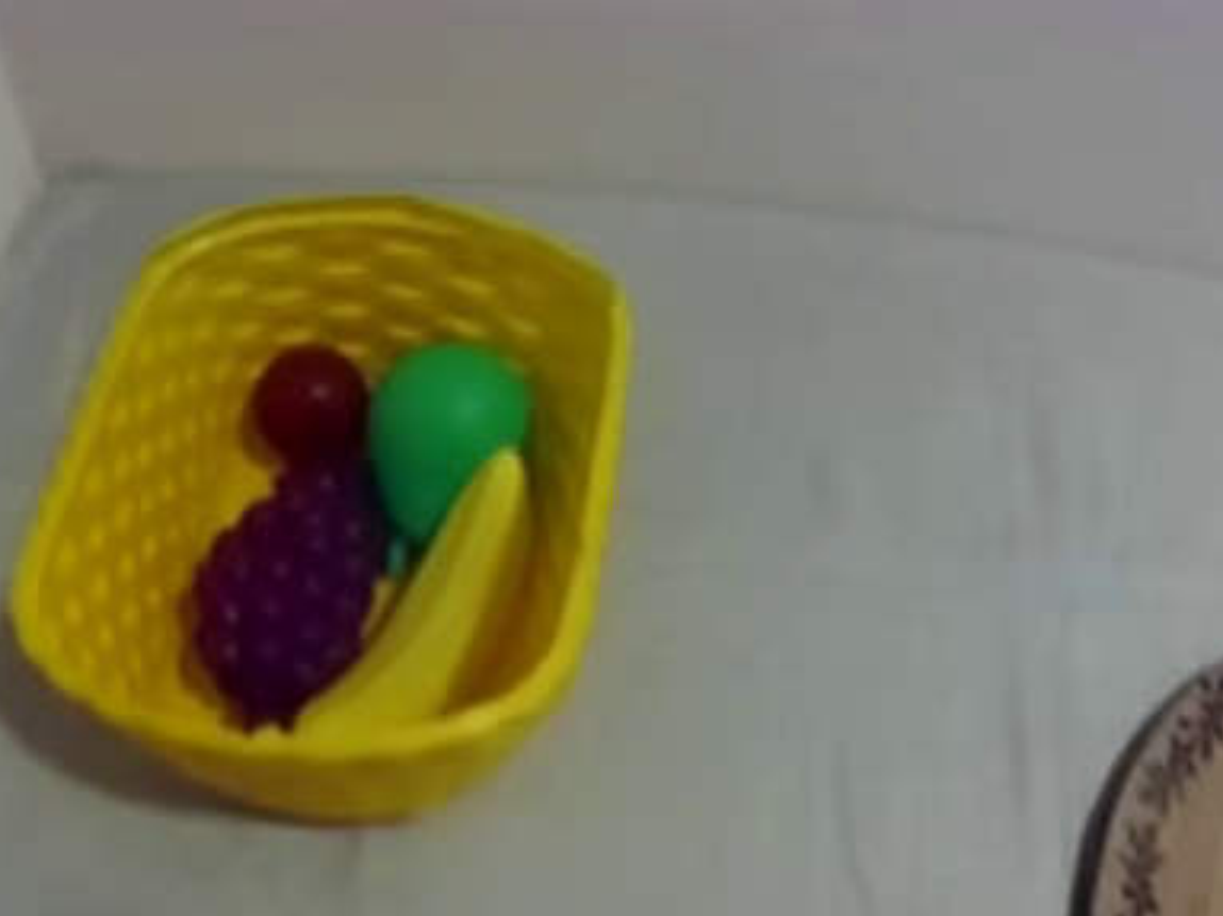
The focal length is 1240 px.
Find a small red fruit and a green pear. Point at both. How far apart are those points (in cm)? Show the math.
Small red fruit: at (311, 400), depth ~ 48.4 cm
Green pear: at (448, 419), depth ~ 46.0 cm
Difference in the image plane ~ 5.7 cm
Depth difference = 48.4 - 46.0 = 2.4 cm
Total distance = sqrt(difference in the image plane**2 + depth difference**2) = sqrt(5.7**2 + 2.4**2) = 6.2 cm
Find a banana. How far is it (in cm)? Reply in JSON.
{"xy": [448, 608], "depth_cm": 44.2}
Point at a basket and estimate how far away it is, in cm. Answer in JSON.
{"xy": [352, 234], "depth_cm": 46.6}
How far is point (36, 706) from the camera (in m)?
0.475
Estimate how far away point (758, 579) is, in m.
0.504
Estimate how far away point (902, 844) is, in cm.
44.6
